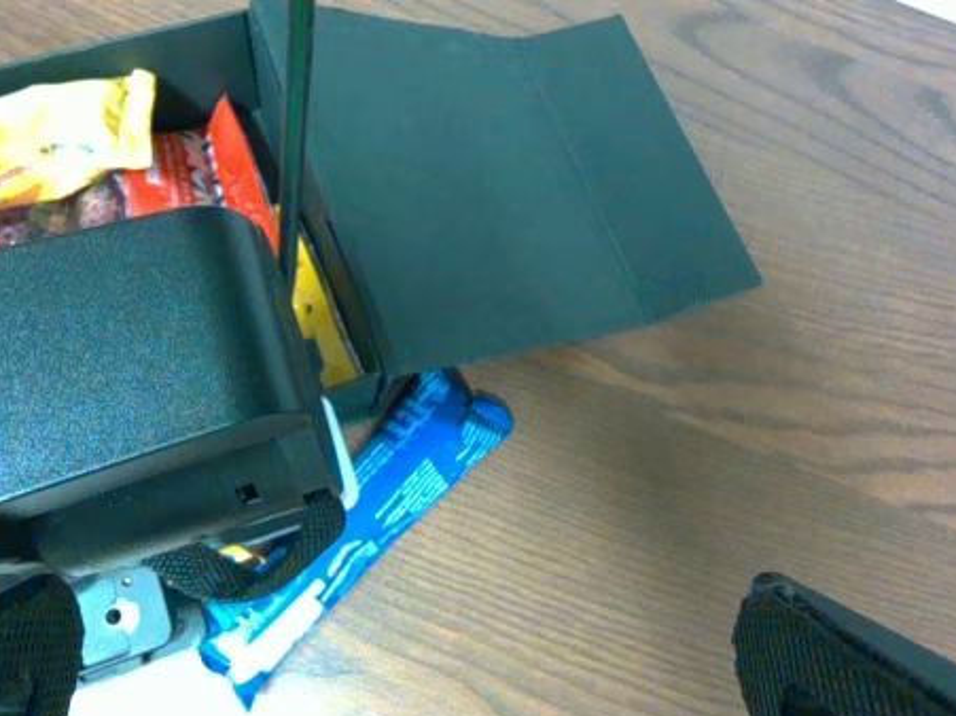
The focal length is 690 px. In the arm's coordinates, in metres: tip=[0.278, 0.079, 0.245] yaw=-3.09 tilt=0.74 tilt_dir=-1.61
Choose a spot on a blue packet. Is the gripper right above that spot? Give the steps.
Blue packet: at (444, 426)
Going straight down, the gripper lands at: (354, 603)
Gap right in the image ≈ 0.038 m
Gap up in the image ≈ 0.080 m
Image right, in the arm's axes = (cos(yaw), sin(yaw)) = (cos(-3.09), sin(-3.09)) = (-0.999, -0.052)
Image up, in the arm's axes = (-sin(yaw), cos(yaw)) = (0.052, -0.999)
Move = gap right × image right + gap up × image up = 0.038 × (-0.999, -0.052) + 0.080 × (0.052, -0.999) = (-0.034, -0.082) m
Target = tip + move = (0.278, 0.079) + (-0.034, -0.082) = (0.244, -0.003) m
Distance to move = √((-0.034)² + (-0.082)²) = 0.089 m
Lined up (within 0.02 m)? 0.089 ≥ 0.02, so no
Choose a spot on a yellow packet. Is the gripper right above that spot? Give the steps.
Yellow packet: at (30, 147)
Going straight down, the gripper lands at: (354, 603)
Gap right in the image ≈ -0.156 m
Gap up in the image ≈ 0.198 m
Image right, in the arm's axes = (cos(yaw), sin(yaw)) = (cos(-3.09), sin(-3.09)) = (-0.999, -0.052)
Image up, in the arm's axes = (-sin(yaw), cos(yaw)) = (0.052, -0.999)
Move = gap right × image right + gap up × image up = -0.156 × (-0.999, -0.052) + 0.198 × (0.052, -0.999) = (0.166, -0.190) m
Target = tip + move = (0.278, 0.079) + (0.166, -0.190) = (0.444, -0.111) m
Distance to move = √(0.166² + (-0.190)²) = 0.252 m
Lined up (within 0.02 m)? 0.252 ≥ 0.02, so no
